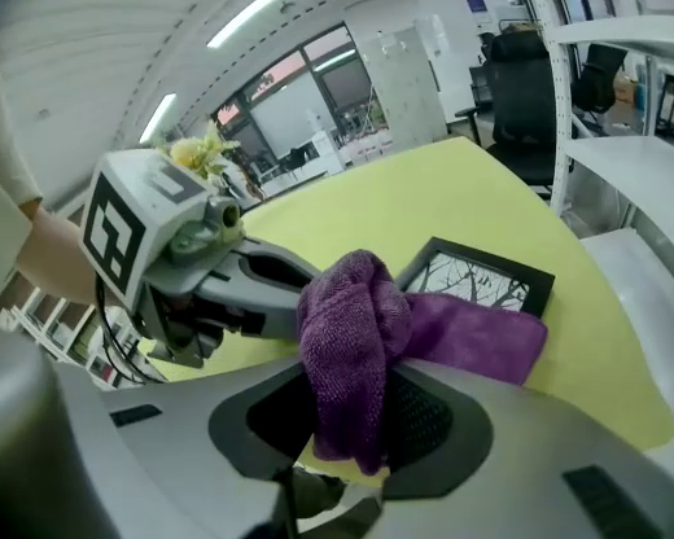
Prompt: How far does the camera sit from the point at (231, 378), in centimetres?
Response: 7.1 centimeters.

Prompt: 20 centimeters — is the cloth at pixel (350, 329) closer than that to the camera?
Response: Yes.

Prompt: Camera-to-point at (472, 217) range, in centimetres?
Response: 19.9 centimeters.

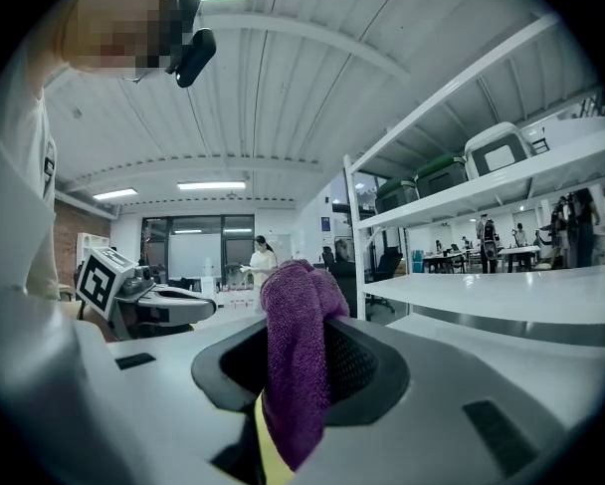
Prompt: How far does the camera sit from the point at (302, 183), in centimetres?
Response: 333.8 centimeters.

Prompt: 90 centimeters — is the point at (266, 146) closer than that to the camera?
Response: No.

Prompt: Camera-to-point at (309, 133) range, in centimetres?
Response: 182.4 centimeters.

